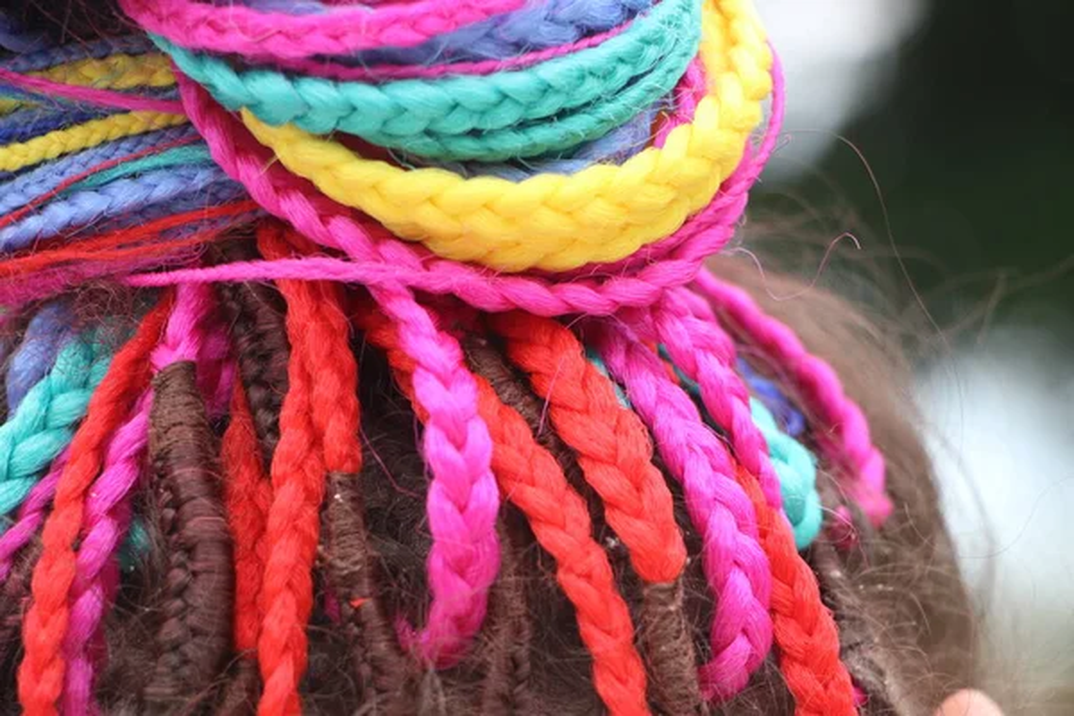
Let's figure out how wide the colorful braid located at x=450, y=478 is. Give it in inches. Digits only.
0.5

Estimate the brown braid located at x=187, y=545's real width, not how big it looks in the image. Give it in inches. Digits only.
0.6

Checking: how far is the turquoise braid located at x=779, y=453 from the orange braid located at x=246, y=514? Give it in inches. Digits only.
5.7

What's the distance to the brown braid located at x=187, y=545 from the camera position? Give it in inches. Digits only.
14.7

